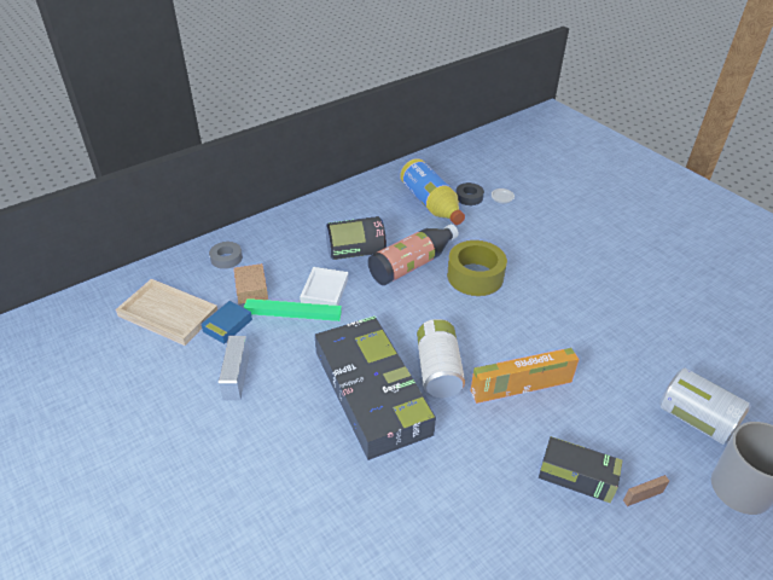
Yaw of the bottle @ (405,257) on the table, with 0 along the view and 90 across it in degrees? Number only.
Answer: 50
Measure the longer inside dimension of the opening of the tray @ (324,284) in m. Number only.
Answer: 0.075
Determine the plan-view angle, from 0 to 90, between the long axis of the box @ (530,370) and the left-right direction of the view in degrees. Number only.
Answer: 15
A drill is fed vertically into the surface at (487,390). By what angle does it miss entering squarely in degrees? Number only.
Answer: 90
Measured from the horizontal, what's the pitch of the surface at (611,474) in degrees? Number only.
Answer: 0
